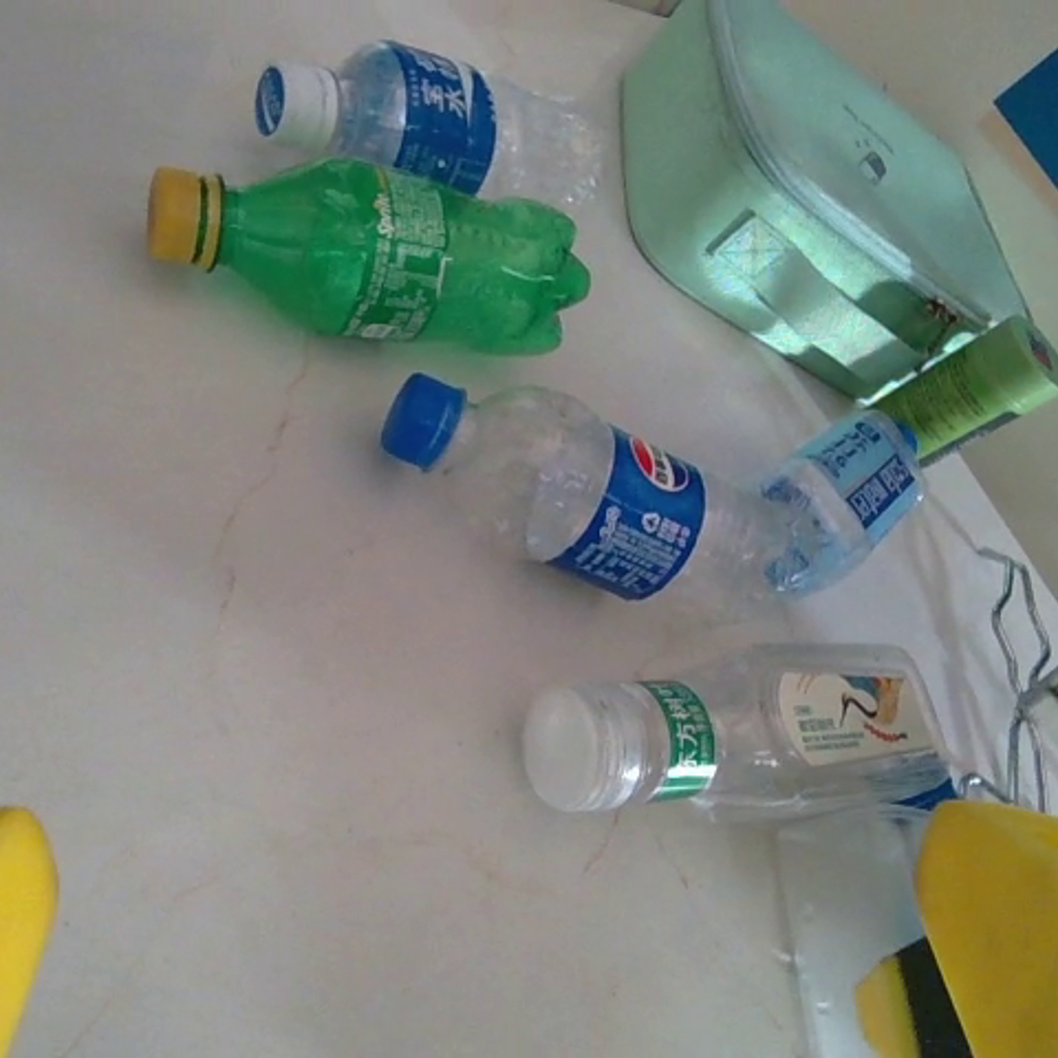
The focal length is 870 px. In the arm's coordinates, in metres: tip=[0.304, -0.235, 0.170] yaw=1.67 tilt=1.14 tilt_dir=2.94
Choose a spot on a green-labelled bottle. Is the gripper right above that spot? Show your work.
Green-labelled bottle: at (366, 252)
Going straight down, the gripper lands at: (126, 992)
Gap right in the image: about 0.019 m
Gap up in the image: about 0.216 m
Image right, in the arm's axes = (cos(yaw), sin(yaw)) = (cos(1.67), sin(1.67)) = (-0.099, 0.995)
Image up, in the arm's axes = (-sin(yaw), cos(yaw)) = (-0.995, -0.099)
Move = gap right * image right + gap up * image up = 0.019 * (-0.099, 0.995) + 0.216 * (-0.995, -0.099) = (-0.217, -0.002) m
Target = tip + move = (0.304, -0.235) + (-0.217, -0.002) = (0.087, -0.237) m
Distance to move = sqrt((-0.217)^2 + (-0.002)^2) = 0.217 m
Lined up (within 0.02 m)? 0.217 >= 0.02, so no
